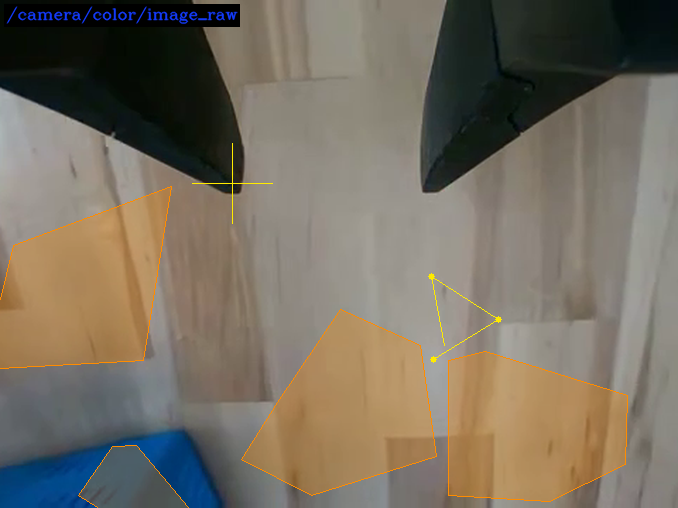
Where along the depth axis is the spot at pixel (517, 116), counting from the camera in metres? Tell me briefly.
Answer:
Its depth is about 0.067 m.
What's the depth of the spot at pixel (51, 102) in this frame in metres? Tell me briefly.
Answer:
I'd estimate 0.067 m.
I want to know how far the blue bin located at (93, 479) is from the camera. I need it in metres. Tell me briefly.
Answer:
It's roughly 0.171 m from the lens.
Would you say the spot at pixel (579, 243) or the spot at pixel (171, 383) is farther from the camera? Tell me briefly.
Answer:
The spot at pixel (171, 383) sits farther back.
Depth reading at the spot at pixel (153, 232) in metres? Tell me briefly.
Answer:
Roughly 0.167 m.
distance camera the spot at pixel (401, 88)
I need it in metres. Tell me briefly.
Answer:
The depth is 0.144 m.
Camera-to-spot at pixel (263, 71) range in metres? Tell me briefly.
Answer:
About 0.146 m.
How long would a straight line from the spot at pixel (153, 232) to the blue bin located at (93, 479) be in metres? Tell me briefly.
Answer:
Roughly 0.093 m in a straight line.
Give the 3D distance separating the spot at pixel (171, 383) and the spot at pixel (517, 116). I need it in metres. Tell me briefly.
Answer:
That's roughly 0.168 m.
